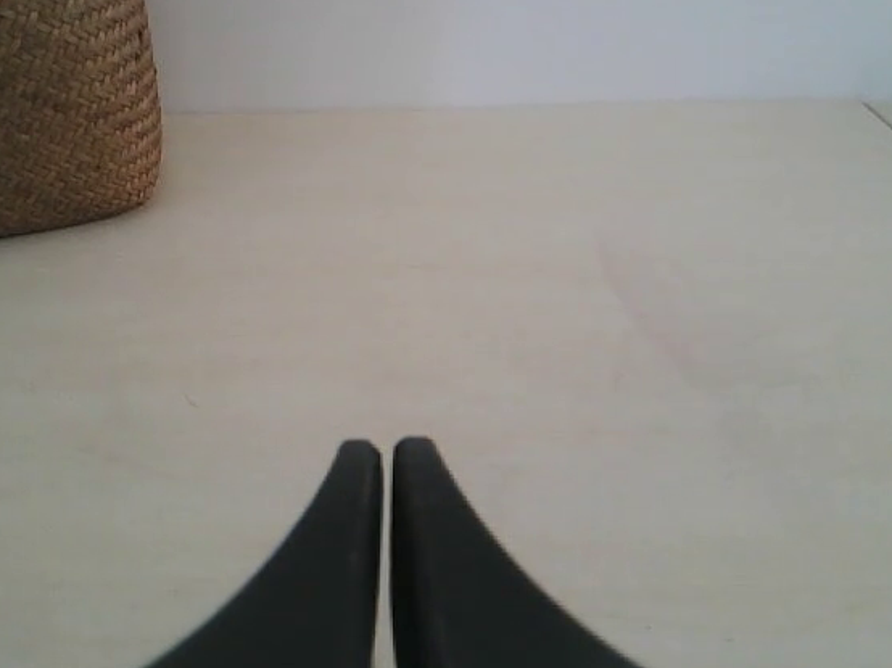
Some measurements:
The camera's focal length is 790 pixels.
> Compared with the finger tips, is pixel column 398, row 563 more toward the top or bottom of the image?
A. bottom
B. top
A
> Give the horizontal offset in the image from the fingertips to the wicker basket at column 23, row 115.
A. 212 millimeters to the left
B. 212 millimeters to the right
A
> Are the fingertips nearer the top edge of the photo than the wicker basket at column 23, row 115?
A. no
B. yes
A
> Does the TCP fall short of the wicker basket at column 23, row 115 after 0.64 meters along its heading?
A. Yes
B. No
B
